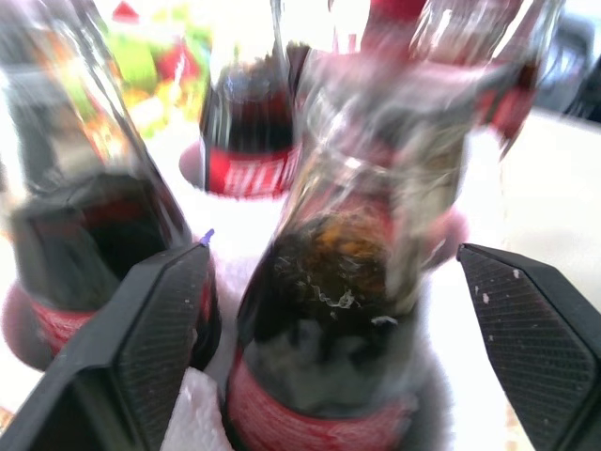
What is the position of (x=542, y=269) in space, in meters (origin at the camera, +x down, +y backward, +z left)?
(0.009, -0.077, -0.051)

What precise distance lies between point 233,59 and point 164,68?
0.875 feet

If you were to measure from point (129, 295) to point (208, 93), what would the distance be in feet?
0.397

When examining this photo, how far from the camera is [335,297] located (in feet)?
0.321

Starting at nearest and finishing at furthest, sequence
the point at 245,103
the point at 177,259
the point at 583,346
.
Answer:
1. the point at 583,346
2. the point at 177,259
3. the point at 245,103

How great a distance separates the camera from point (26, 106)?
90 millimetres

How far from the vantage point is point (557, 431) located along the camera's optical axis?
6.5cm

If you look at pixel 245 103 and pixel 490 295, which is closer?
pixel 490 295

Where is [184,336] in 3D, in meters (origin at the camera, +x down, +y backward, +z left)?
(0.024, -0.083, 0.026)

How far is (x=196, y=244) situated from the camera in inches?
3.83

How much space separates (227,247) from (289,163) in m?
0.051

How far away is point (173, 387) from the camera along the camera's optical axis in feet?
0.248

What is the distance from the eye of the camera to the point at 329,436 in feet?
0.315

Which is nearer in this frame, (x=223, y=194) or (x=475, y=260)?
(x=475, y=260)

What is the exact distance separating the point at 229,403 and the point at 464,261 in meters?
0.079

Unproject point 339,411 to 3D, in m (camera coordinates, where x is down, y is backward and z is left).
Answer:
(0.048, -0.096, -0.010)

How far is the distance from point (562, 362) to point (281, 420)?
0.219 ft

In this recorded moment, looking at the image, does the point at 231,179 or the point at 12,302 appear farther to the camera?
the point at 231,179

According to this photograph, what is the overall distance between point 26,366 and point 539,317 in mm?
131

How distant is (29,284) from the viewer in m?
0.104

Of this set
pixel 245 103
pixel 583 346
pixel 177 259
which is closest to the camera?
pixel 583 346

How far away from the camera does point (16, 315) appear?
111 millimetres

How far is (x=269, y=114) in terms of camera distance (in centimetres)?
16.6
